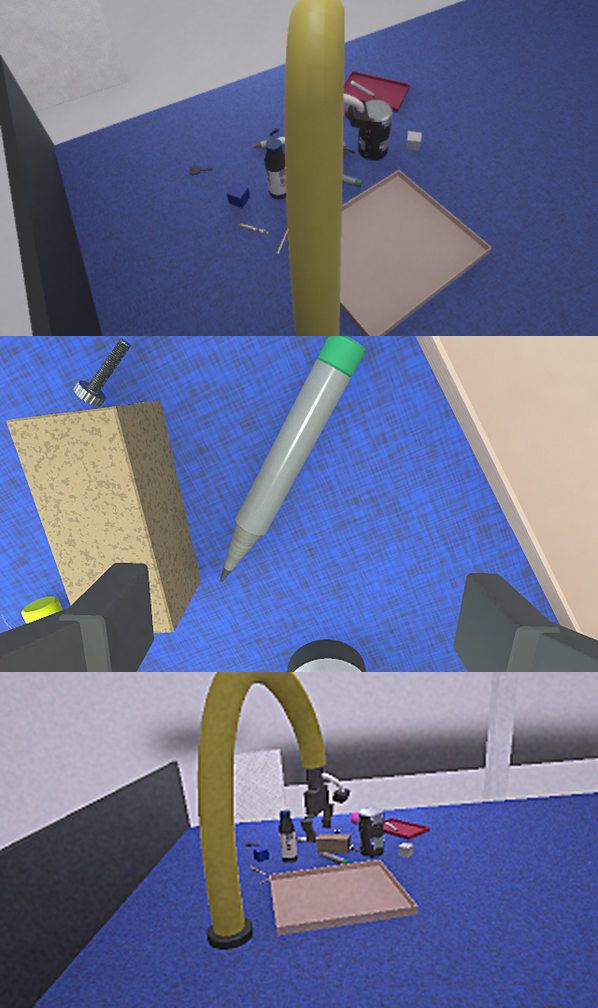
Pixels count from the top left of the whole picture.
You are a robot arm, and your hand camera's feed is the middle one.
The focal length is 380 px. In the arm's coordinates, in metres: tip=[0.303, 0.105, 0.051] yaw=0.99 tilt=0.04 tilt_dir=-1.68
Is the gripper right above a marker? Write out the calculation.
Marker: at (294, 443)
Spot straight below the gripper: (307, 516)
Offset right in the image ≈ -0.007 m
Offset up in the image ≈ 0.037 m
Image right, in the arm's axes = (cos(yaw), sin(yaw)) = (cos(0.99), sin(0.99)) = (0.549, 0.836)
Image up, in the arm's axes = (-sin(yaw), cos(yaw)) = (-0.836, 0.549)
Move = offset right × image right + offset up × image up = -0.007 × (0.549, 0.836) + 0.037 × (-0.836, 0.549) = (-0.035, 0.014) m
Goal = tip + move = (0.303, 0.105) + (-0.035, 0.014) = (0.268, 0.119) m
Distance to move = √((-0.035)² + 0.014²) = 0.038 m
Lined up (within 0.02 m)? 0.038 ≥ 0.02, so no
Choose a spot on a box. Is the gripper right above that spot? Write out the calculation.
Box: at (111, 499)
Spot straight below the gripper: (307, 516)
Offset right in the image ≈ -0.072 m
Offset up in the image ≈ 0.019 m
Image right, in the arm's axes = (cos(yaw), sin(yaw)) = (cos(0.99), sin(0.99)) = (0.549, 0.836)
Image up, in the arm's axes = (-sin(yaw), cos(yaw)) = (-0.836, 0.549)
Move = offset right × image right + offset up × image up = -0.072 × (0.549, 0.836) + 0.019 × (-0.836, 0.549) = (-0.055, -0.050) m
Goal = tip + move = (0.303, 0.105) + (-0.055, -0.050) = (0.248, 0.055) m
Distance to move = √((-0.055)² + (-0.050)²) = 0.074 m
Lined up (within 0.02 m)? 0.074 ≥ 0.02, so no
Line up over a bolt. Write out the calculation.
Bolt: at (102, 377)
Spot straight below the gripper: (307, 516)
Offset right in the image ≈ -0.088 m
Offset up in the image ≈ 0.061 m
Image right, in the arm's axes = (cos(yaw), sin(yaw)) = (cos(0.99), sin(0.99)) = (0.549, 0.836)
Image up, in the arm's axes = (-sin(yaw), cos(yaw)) = (-0.836, 0.549)
Move = offset right × image right + offset up × image up = -0.088 × (0.549, 0.836) + 0.061 × (-0.836, 0.549) = (-0.099, -0.040) m
Goal = tip + move = (0.303, 0.105) + (-0.099, -0.040) = (0.204, 0.065) m
Distance to move = √((-0.099)² + (-0.040)²) = 0.107 m
Lined up already (within 0.02 m)? 0.107 ≥ 0.02, so no
